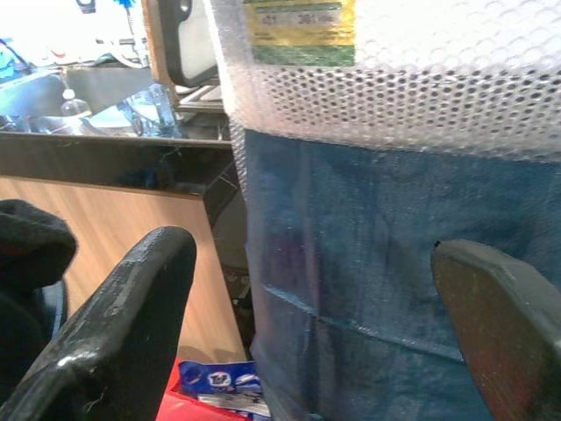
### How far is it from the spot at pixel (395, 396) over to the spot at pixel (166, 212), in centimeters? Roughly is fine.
Straight line: 43 cm.

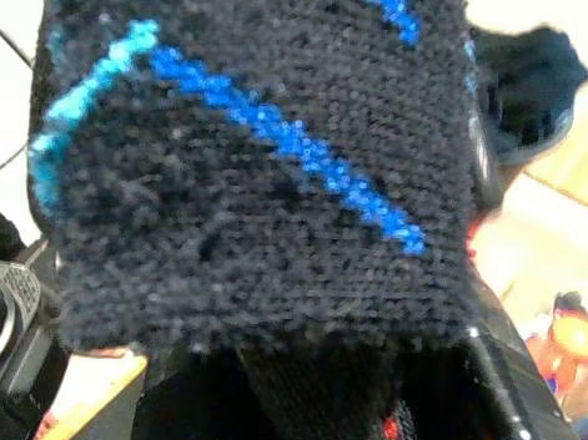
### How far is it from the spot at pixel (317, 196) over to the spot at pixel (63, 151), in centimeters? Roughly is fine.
Straight line: 3 cm.

